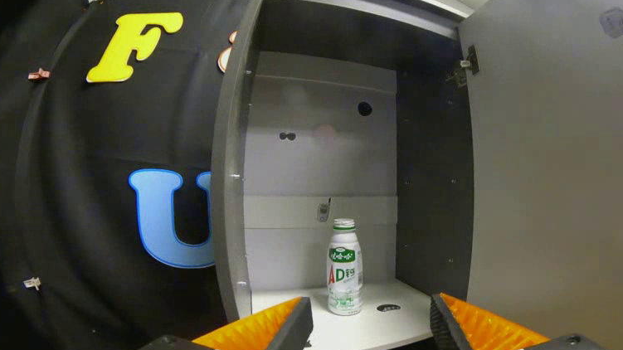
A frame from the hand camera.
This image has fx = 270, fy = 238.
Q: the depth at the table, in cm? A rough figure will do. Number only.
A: Not visible.
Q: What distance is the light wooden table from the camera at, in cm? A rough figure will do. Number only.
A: No light wooden table in this image.
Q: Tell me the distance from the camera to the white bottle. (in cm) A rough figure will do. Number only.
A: 44
